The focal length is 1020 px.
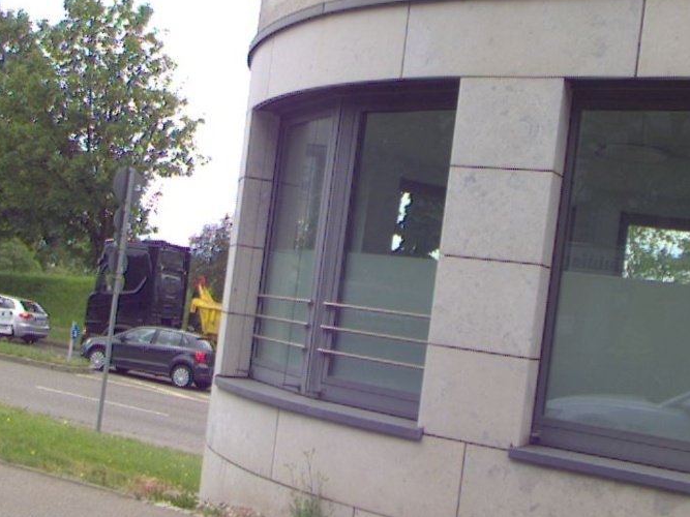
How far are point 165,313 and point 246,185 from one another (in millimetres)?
23570

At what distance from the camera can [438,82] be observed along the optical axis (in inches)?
244

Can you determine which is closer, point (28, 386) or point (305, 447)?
point (305, 447)

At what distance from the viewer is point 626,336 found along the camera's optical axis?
567 centimetres

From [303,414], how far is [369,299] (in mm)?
818

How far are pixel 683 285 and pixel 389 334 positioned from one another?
178cm

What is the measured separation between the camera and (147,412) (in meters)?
20.9

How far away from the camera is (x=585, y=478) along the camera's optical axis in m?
5.44

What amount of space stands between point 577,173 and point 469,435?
5.08 feet

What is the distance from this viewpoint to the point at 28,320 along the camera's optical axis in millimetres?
31757

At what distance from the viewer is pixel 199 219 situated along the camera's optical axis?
41536mm

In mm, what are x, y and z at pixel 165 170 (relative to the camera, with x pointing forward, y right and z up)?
(32795, -5844, 2747)

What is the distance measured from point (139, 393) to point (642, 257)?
19.2 m

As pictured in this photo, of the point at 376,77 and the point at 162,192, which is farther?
the point at 162,192

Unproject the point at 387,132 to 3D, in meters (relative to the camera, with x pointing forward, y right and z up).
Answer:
(9.06, 0.36, 1.06)

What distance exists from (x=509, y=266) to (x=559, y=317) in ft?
1.37

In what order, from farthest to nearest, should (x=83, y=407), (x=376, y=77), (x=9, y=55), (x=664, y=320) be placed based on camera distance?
1. (x=9, y=55)
2. (x=83, y=407)
3. (x=376, y=77)
4. (x=664, y=320)

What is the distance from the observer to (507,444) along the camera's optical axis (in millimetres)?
5660

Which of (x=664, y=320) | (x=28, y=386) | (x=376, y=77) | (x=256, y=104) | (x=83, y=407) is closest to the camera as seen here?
(x=664, y=320)

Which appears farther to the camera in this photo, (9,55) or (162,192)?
(9,55)

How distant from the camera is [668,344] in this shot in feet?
18.3

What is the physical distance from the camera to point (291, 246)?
786 cm

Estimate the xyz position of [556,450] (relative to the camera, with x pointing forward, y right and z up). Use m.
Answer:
(5.72, 1.17, -1.03)
